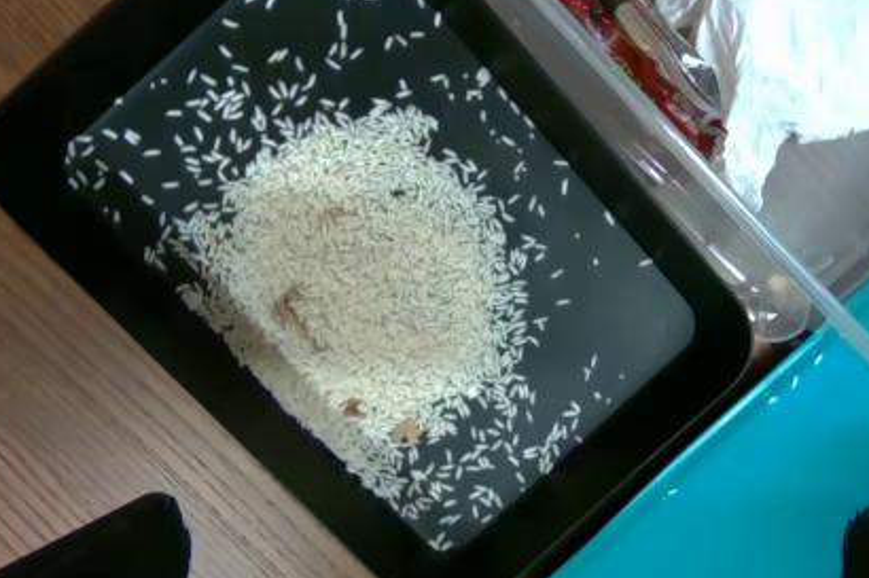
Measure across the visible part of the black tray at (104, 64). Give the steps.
Real span ≈ 19.9 cm
Edge pixels: (201, 399), (551, 85)
Span in pixels = sqrt((551 - 201)^2 + (399 - 85)^2) = 470 px
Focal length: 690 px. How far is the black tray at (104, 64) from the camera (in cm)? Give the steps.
Distance = focal length * real span / span in pixels = 690 * 19.9 / 470 = 29.2 cm
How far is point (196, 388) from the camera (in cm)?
28.7
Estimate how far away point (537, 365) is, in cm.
31.8
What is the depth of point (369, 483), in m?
0.318
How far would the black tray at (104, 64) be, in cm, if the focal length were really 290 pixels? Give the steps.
Distance = focal length * real span / span in pixels = 290 * 19.9 / 470 = 12.3 cm
